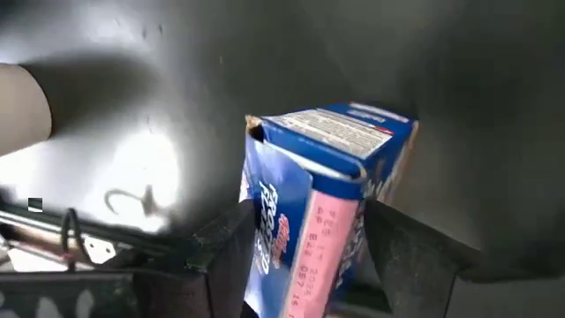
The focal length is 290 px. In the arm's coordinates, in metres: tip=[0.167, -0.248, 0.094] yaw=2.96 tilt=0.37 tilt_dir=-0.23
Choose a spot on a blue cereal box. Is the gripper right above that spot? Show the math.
Blue cereal box: pixel (318, 189)
Where the gripper would land: (311, 211)
Offset right in the image ≈ 0.008 m
Offset up in the image ≈ 0.019 m
Image right, in the arm's axes = (cos(yaw), sin(yaw)) = (cos(2.96), sin(2.96)) = (-0.984, 0.181)
Image up, in the arm's axes = (-sin(yaw), cos(yaw)) = (-0.181, -0.984)
Move = offset right × image right + offset up × image up = 0.008 × (-0.984, 0.181) + 0.019 × (-0.181, -0.984) = (-0.011, -0.017) m
Goal = tip + move = (0.167, -0.248) + (-0.011, -0.017) = (0.156, -0.265) m
Distance to move = √((-0.011)² + (-0.017)²) = 0.02025 m
Lined up (within 0.02 m)? 0.02025 ≥ 0.02, so no
